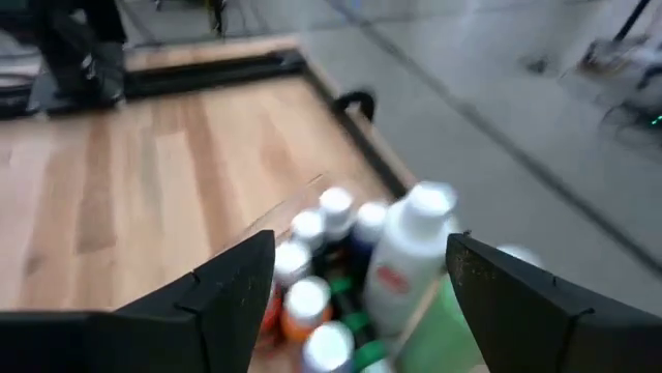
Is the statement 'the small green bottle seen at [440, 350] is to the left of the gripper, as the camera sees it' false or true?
false
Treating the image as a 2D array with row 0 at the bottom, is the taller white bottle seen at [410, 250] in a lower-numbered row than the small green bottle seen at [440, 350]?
no
